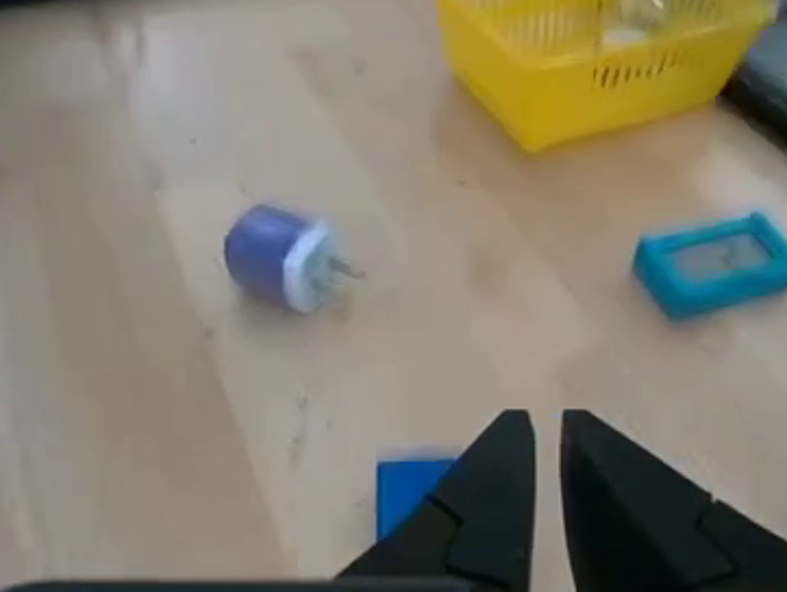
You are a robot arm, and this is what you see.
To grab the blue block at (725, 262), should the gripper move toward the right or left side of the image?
Right

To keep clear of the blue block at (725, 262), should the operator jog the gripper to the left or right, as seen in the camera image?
Left

